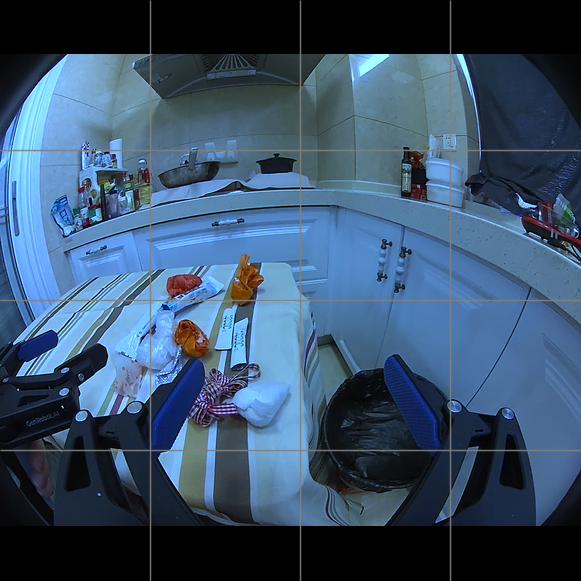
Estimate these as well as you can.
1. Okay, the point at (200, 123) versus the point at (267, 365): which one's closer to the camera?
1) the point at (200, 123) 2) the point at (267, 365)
2
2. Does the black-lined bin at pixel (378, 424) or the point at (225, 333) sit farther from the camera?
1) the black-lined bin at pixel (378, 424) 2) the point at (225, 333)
1
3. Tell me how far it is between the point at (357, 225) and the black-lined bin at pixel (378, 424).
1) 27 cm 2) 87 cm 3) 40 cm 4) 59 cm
4
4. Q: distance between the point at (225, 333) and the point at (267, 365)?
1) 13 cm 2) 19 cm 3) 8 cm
3
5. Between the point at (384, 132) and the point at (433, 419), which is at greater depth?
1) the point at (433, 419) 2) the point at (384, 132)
2
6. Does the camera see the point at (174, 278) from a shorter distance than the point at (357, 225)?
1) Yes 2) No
1
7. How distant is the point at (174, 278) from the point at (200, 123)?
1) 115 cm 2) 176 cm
1
